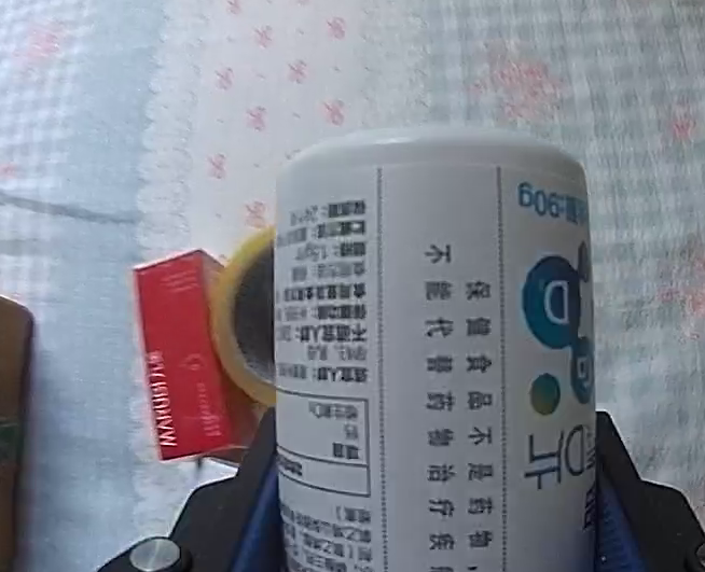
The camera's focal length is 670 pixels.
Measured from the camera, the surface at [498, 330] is 3.1in away.
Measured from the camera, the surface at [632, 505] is 3.3in away.
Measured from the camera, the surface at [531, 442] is 3.1in away.
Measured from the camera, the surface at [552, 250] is 3.2in away.
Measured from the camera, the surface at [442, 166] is 3.1in away.
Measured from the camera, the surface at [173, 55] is 16.1in away.
